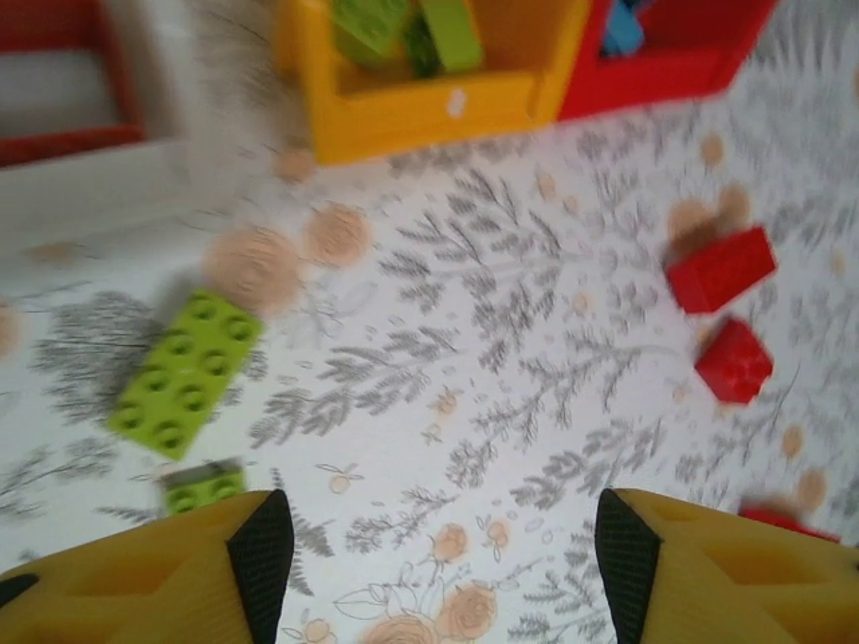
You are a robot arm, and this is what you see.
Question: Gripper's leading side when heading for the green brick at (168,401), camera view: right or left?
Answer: Left.

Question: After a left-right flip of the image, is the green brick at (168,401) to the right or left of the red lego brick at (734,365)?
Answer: Right.

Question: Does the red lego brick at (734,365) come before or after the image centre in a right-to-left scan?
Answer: Before.

